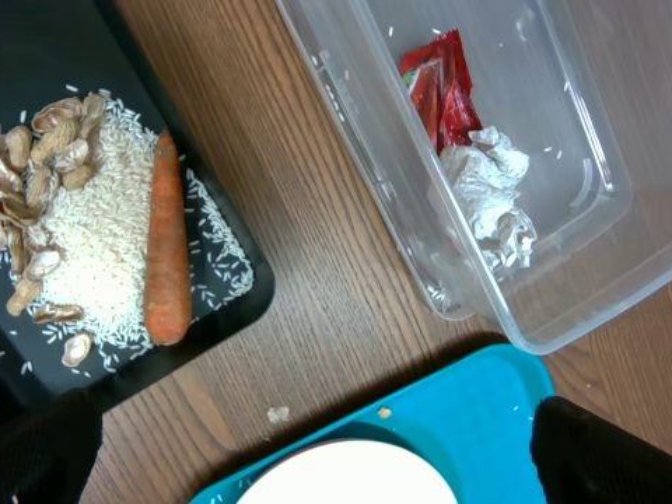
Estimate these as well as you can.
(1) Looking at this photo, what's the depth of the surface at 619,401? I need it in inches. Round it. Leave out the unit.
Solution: 16
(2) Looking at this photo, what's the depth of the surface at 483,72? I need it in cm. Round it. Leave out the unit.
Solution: 32
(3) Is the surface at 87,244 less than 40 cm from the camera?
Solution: yes
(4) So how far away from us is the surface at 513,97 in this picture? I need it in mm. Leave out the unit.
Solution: 333
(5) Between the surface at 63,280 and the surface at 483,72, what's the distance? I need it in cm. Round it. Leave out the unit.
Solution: 31
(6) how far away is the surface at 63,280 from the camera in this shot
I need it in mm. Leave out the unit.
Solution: 267
